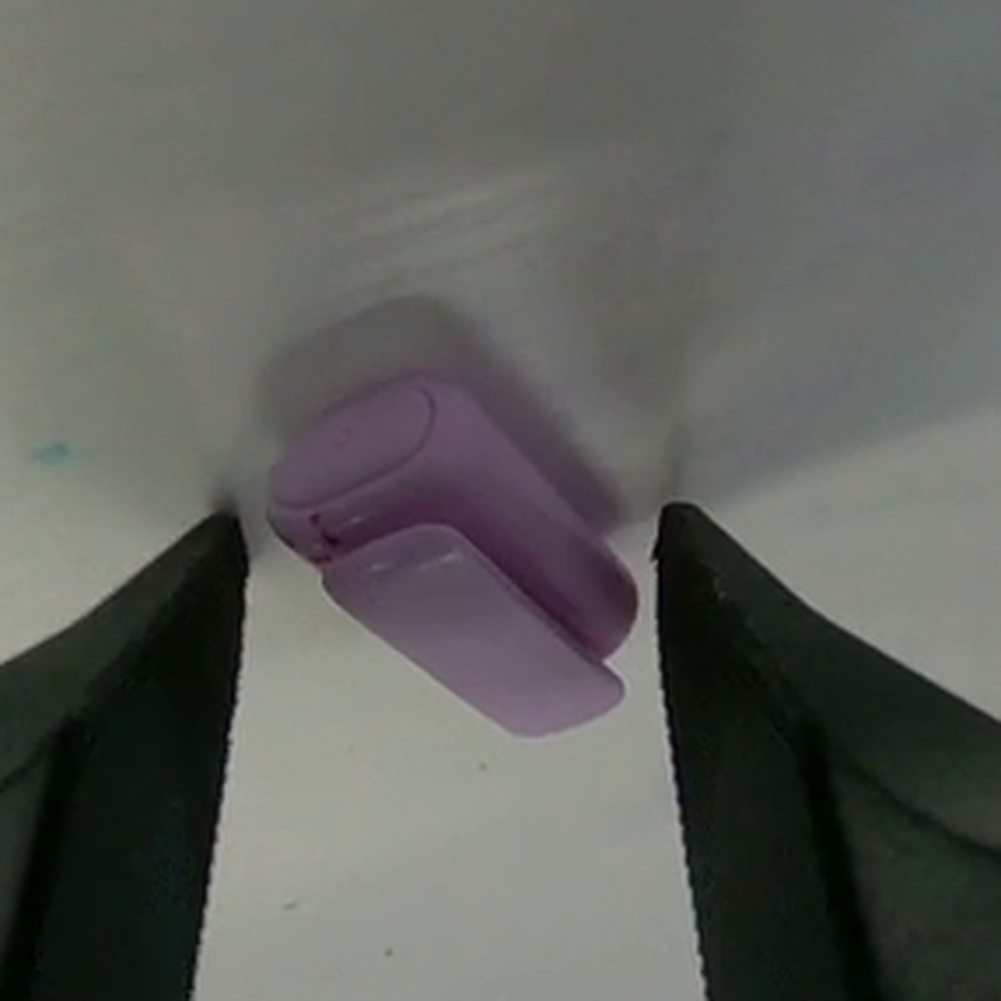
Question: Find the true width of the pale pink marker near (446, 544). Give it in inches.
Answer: Around 0.9 inches across.

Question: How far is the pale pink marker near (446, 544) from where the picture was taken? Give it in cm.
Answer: About 12.7 centimetres from the camera.

